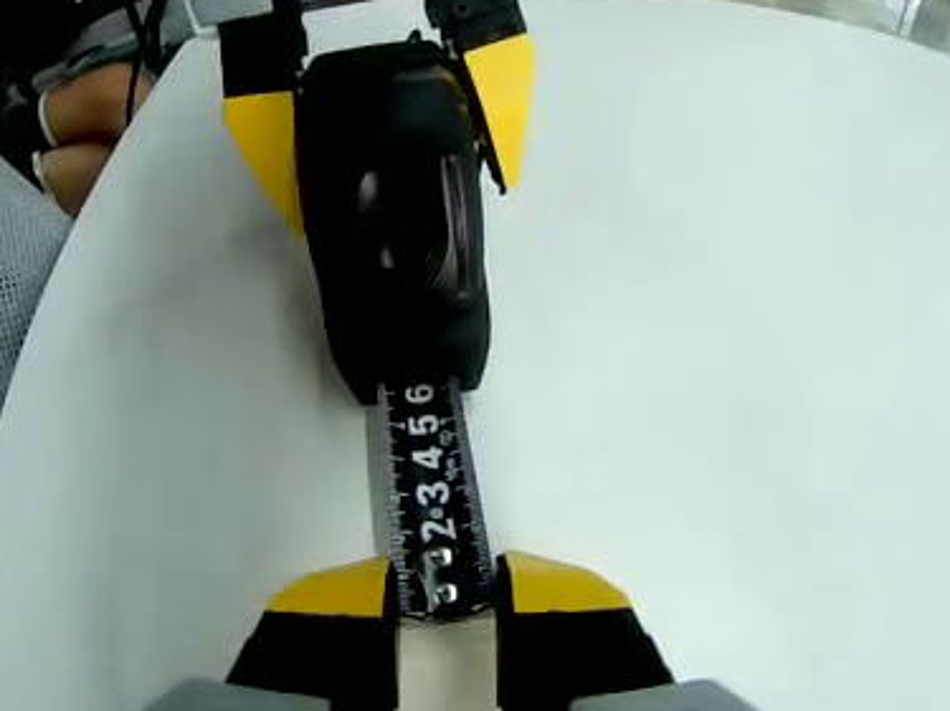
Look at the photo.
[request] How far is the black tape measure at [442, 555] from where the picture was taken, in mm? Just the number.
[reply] 115
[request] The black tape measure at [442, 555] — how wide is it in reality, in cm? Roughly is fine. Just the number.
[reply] 2
